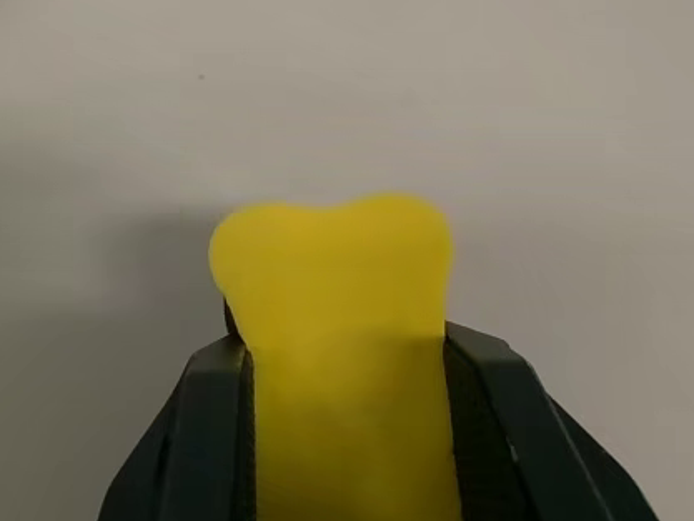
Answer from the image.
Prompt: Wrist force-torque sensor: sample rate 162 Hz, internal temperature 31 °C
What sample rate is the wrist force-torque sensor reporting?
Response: It is reporting a sample rate of 162 Hz.

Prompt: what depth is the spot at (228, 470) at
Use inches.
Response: 2.5 inches

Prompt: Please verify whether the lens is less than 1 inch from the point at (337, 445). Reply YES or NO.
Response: NO

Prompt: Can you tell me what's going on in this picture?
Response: A dark two-fingered gripper is holding a yellow object with a rounded, two-lobed end in front of a plain, pale surface.

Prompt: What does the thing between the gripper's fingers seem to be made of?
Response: It looks like a smooth, matte material such as foam or soft plastic, though it's hard to be certain.

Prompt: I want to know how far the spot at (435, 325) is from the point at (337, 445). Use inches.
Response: 0.9 inches

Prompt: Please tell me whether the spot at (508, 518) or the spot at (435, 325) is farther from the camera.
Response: the spot at (435, 325)

